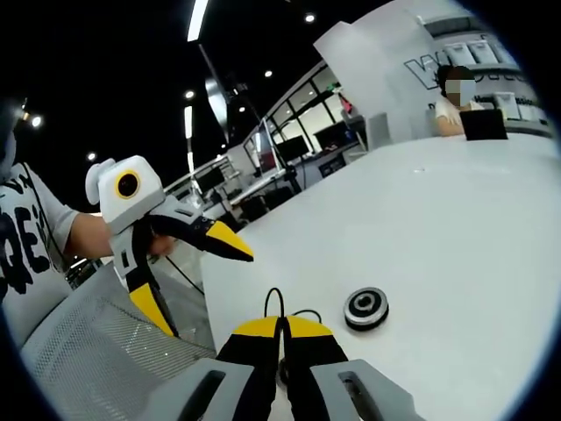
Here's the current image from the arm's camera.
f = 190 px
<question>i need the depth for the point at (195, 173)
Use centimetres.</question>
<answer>408.1 centimetres</answer>
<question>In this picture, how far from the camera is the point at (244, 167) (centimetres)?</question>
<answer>446.0 centimetres</answer>
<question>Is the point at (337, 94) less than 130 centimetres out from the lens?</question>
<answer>no</answer>
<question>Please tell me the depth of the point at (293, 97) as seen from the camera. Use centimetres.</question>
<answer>315.8 centimetres</answer>
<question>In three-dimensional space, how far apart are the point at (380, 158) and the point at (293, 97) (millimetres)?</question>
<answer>3355 millimetres</answer>
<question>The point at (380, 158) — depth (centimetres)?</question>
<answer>69.8 centimetres</answer>
